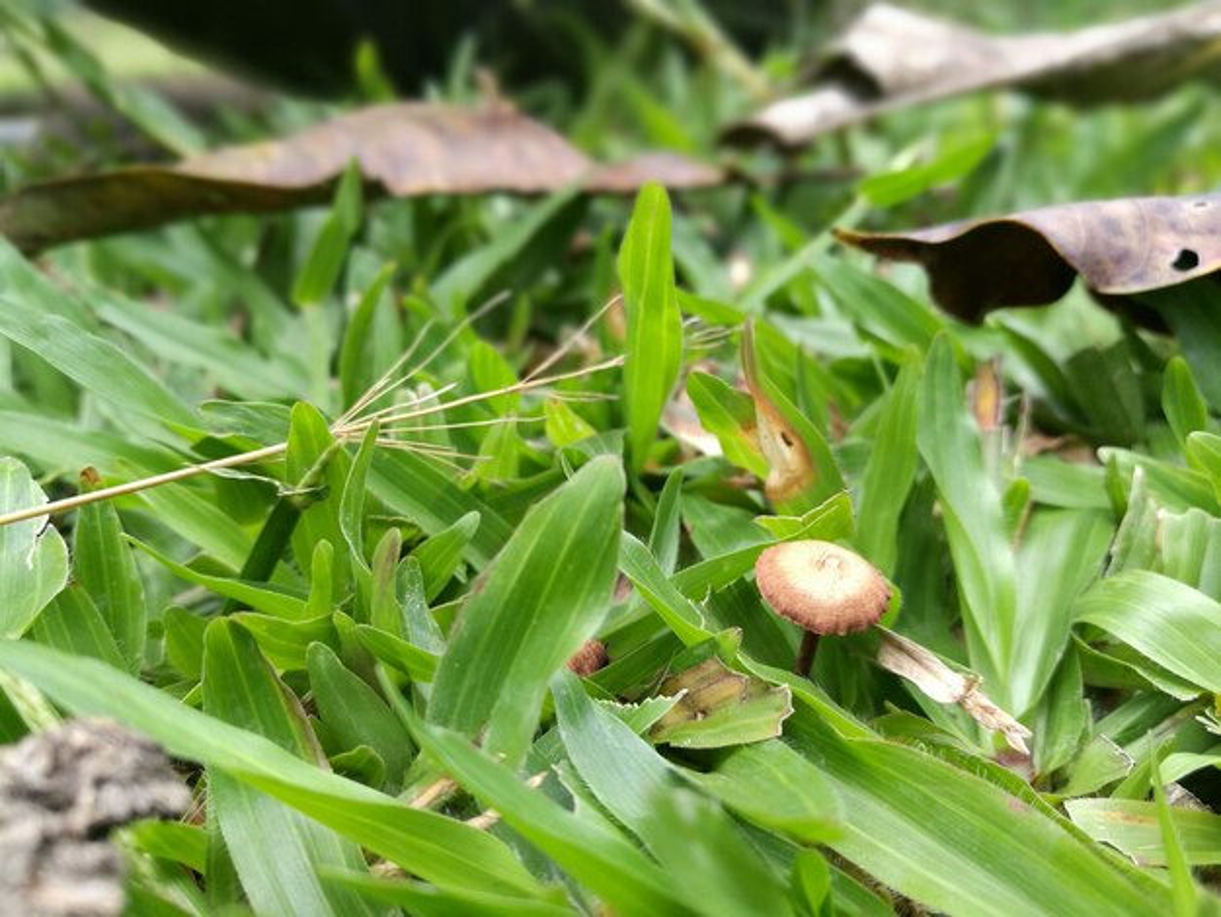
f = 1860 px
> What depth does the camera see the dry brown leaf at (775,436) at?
232 mm.
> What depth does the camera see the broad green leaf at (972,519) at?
227 mm.
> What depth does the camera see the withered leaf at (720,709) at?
197 mm.
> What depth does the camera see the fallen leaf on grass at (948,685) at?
203 mm.
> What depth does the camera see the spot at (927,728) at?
202 mm.
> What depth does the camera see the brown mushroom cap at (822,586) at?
193 mm.
